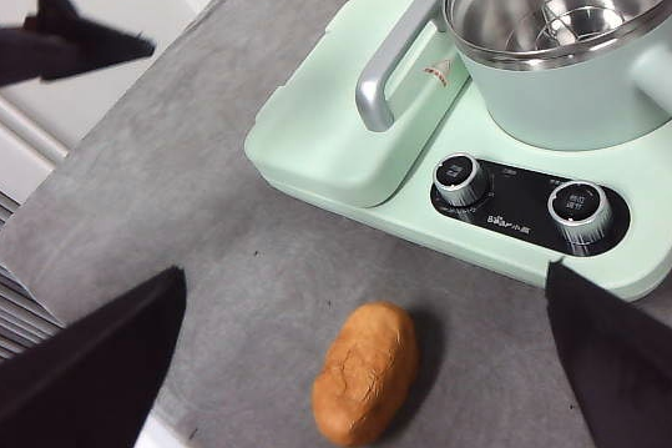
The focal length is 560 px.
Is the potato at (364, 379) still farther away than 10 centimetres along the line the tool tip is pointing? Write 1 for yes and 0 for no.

1

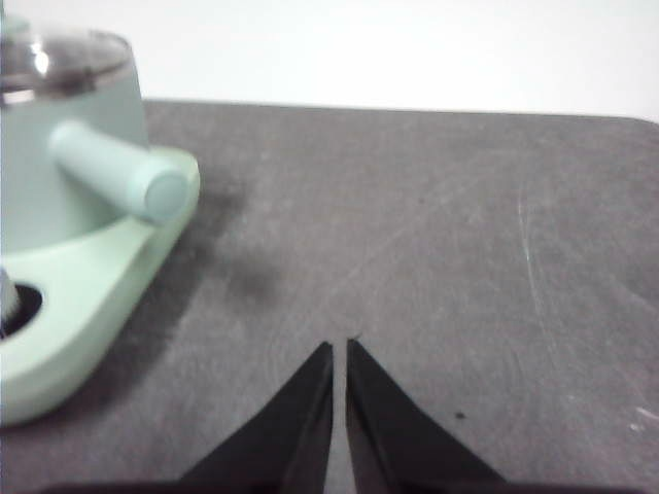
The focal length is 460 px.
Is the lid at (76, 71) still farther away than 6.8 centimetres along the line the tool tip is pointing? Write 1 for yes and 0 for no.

1

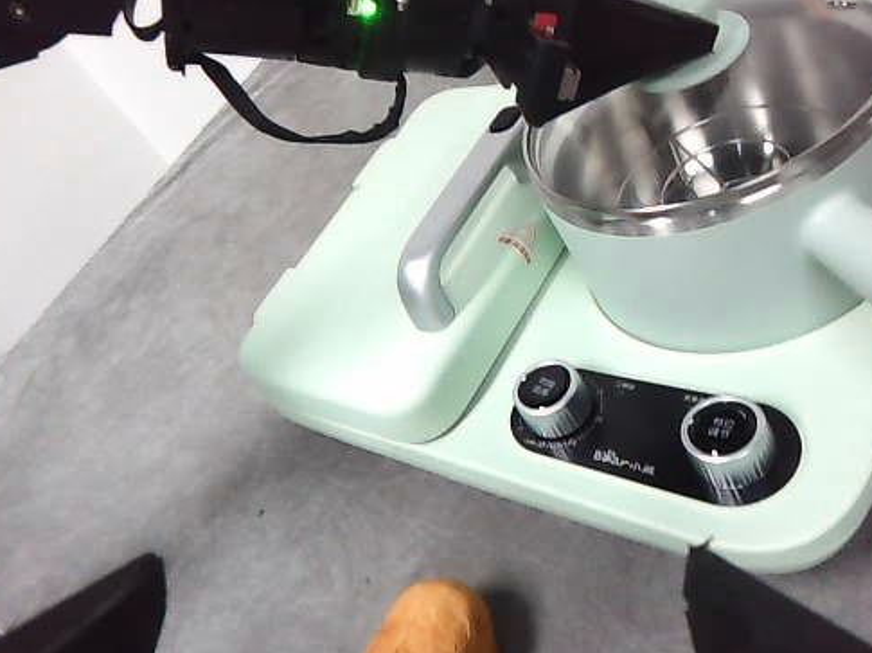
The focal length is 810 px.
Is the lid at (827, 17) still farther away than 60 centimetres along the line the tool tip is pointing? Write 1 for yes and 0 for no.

0

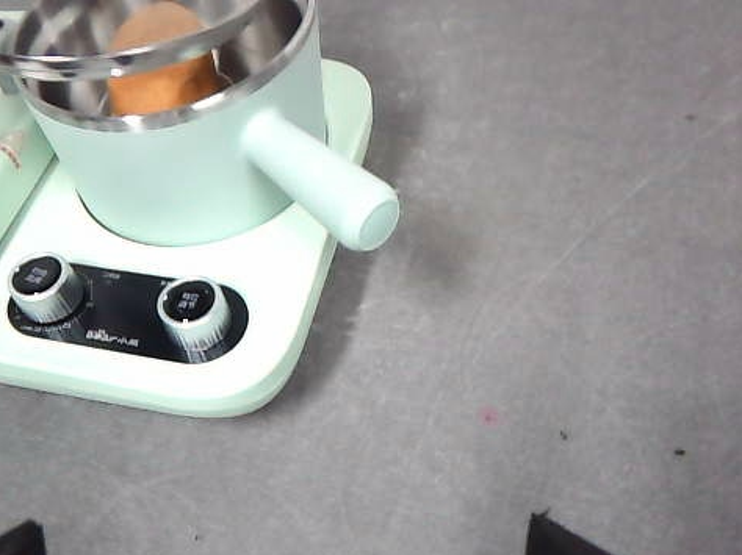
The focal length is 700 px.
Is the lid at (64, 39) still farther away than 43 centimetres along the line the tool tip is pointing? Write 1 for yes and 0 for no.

0

